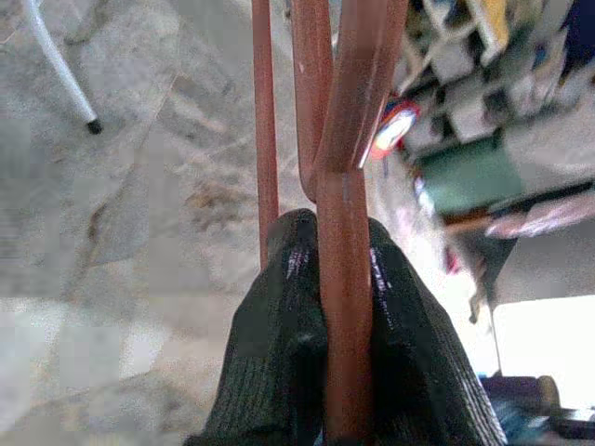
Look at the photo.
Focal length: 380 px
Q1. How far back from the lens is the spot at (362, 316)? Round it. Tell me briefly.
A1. Its depth is about 6 cm.

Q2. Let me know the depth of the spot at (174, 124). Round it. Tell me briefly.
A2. 100 cm or so.

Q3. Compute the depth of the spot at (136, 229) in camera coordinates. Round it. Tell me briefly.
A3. The depth is 86 cm.

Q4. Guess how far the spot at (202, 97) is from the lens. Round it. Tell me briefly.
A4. Estimated at 111 cm.

